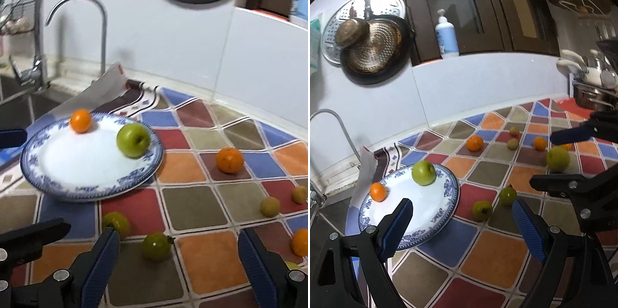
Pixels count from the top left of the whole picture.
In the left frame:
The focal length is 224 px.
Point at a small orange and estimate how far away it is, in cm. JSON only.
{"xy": [81, 120], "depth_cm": 33.8}
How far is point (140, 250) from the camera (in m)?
0.215
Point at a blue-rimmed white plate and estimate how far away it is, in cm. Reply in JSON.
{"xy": [57, 182], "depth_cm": 25.4}
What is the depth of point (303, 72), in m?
0.334
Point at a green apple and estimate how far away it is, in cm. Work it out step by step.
Position in the image: (134, 140)
Opposite edges: (121, 127), (146, 152)
Size in the image = √((146 - 121)² + (152 - 127)²) = 35 px
Physical size ≈ 5.1 cm
Depth = focal length · physical size / size in the image = 224 · 5.1 / 35 = 32.6 cm
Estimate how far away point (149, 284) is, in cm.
18.9
